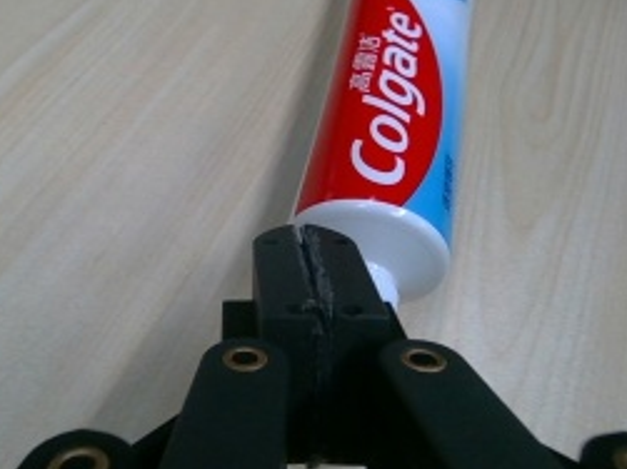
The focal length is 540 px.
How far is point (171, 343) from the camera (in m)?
0.130
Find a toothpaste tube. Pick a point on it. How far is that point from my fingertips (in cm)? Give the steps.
Where the fingertips would meet: at (298, 270), depth ≈ 11.4 cm
Toothpaste tube: at (383, 165), depth ≈ 11.2 cm
Ahead = object depth − fingertip depth = 11.2 − 11.4 = -0.2 cm
Right of the fingertips ≈ 1.7 cm
Down from the fingertips ≈ -2.2 cm
Straight-line distance = √(ahead² + right² + down²) = √((-0.2)² + 1.7² + (-2.2)²) = 2.8 cm
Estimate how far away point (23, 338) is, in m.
0.125
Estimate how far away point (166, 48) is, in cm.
18.1
